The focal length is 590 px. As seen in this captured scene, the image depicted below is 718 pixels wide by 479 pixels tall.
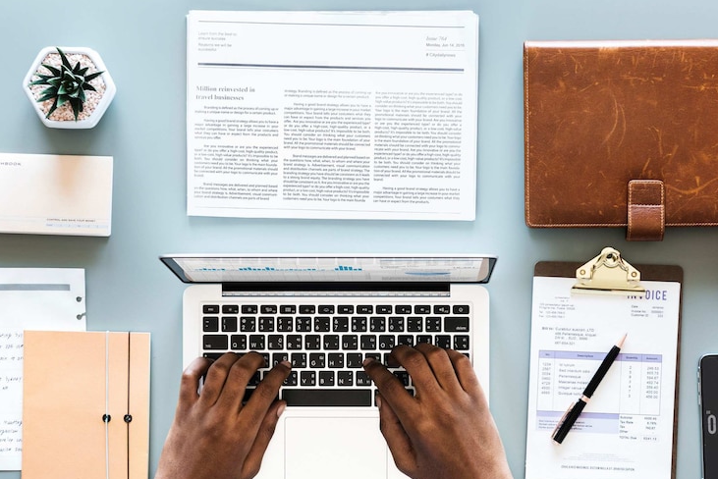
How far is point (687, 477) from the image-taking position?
33.8 inches

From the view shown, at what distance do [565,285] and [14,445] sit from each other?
84cm

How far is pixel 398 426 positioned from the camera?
804mm

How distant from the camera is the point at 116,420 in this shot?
848mm

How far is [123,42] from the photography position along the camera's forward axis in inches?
34.8

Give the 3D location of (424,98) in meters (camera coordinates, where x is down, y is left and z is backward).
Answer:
(-0.20, -0.10, -0.87)

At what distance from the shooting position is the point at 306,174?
0.88 meters

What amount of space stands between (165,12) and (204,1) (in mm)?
60

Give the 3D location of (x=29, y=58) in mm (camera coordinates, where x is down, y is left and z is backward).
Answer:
(-267, 486, -883)

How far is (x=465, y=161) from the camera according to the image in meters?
0.87

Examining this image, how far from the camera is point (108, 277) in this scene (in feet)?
2.86

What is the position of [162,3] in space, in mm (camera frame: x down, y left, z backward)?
(-347, 289, -883)

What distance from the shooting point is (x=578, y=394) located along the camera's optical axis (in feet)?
2.79

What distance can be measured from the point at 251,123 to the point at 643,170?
56 cm

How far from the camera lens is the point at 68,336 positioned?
86cm

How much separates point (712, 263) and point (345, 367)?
56cm

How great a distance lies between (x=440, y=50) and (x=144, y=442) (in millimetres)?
711

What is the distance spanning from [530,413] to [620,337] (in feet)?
0.55
